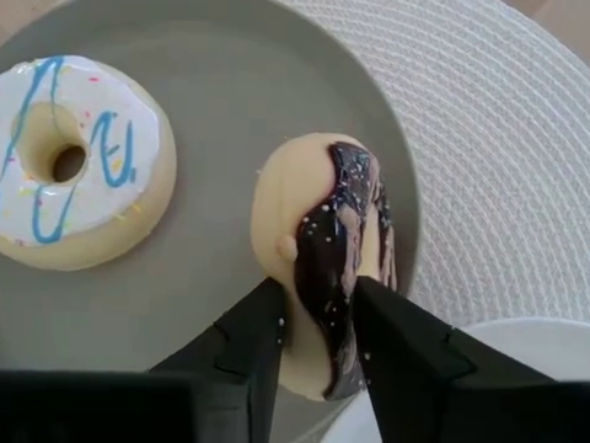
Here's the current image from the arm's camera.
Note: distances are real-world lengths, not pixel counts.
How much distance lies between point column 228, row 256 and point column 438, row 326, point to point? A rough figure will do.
10 centimetres
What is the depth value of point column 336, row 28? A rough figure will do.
19 centimetres
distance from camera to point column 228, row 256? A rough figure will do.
16 centimetres
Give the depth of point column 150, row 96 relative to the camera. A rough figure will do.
15 centimetres
